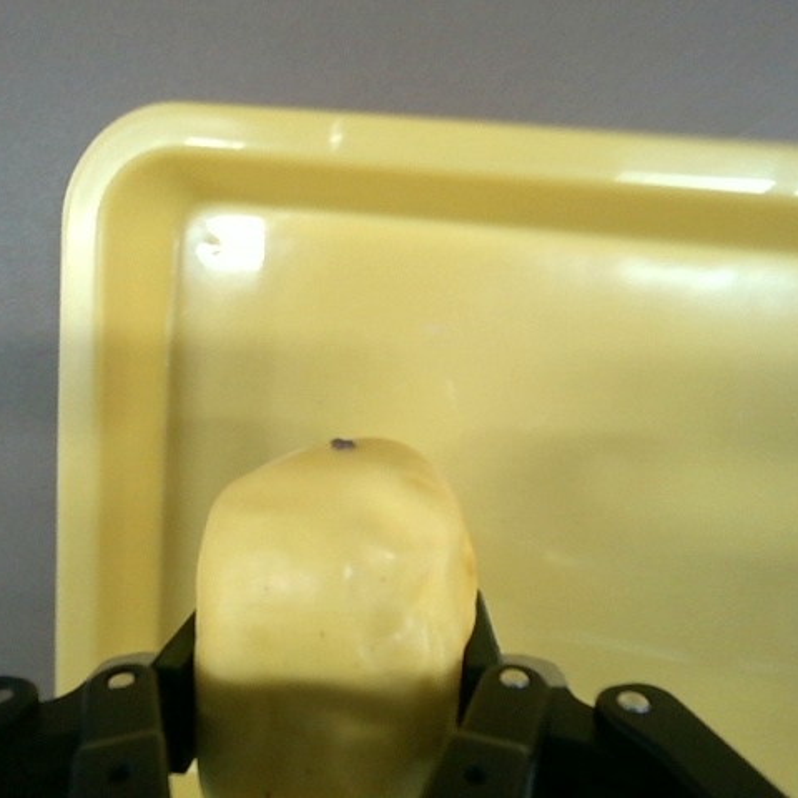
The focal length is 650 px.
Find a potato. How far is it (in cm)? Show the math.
Location: (336, 557)
Endpoints: (197, 618), (472, 618)
Size in the image = 472 - 197 = 275 px
Actual size ≈ 5.5 cm
Distance = focal length · actual size / size in the image = 650 · 5.5 / 275 = 13.0 cm
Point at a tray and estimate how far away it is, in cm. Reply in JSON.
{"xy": [639, 339], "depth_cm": 22.1}
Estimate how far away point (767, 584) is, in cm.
22.7
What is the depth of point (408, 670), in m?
0.118
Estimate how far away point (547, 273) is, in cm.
22.2
